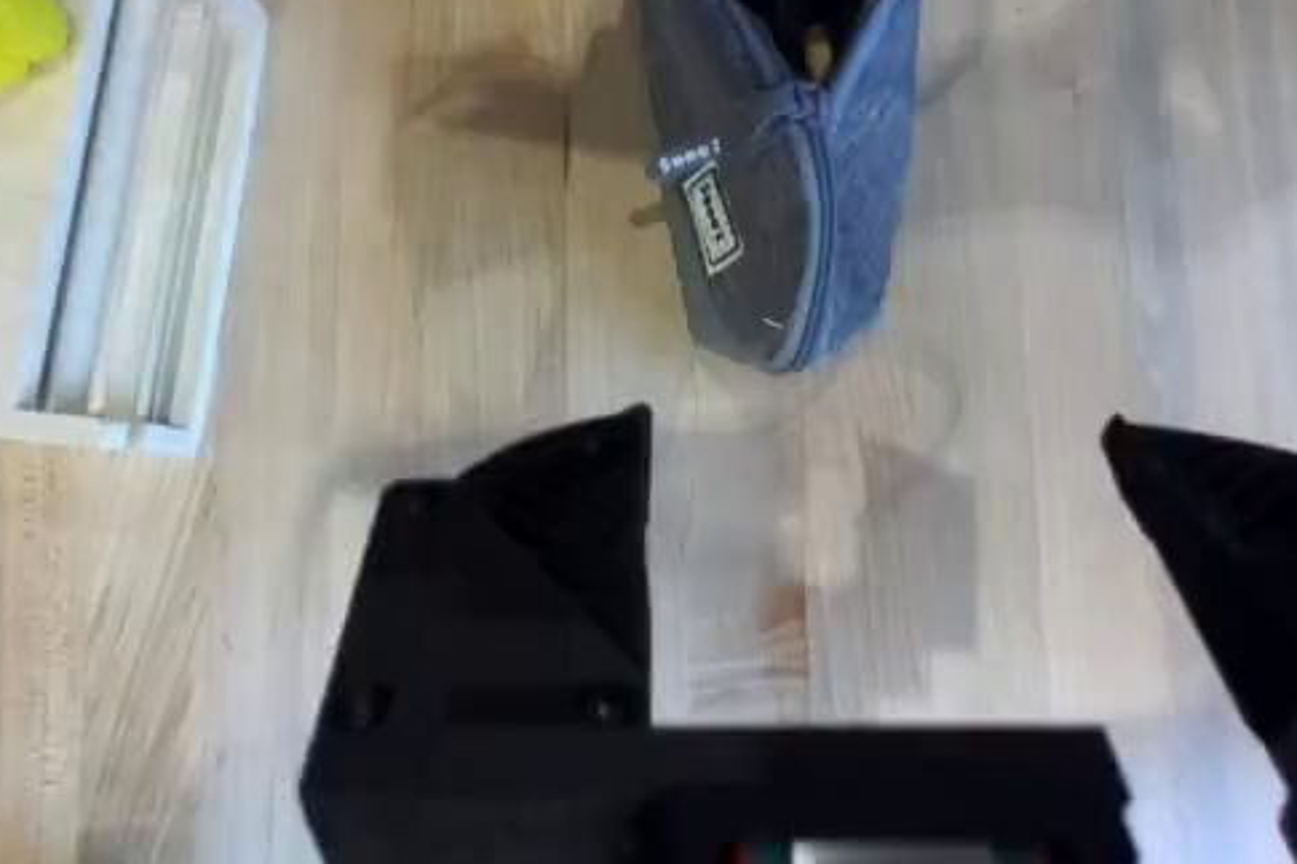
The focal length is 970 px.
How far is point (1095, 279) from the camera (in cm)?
39.3
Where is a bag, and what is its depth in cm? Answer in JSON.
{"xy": [782, 167], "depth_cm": 30.0}
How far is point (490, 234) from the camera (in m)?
0.392
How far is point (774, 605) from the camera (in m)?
0.374
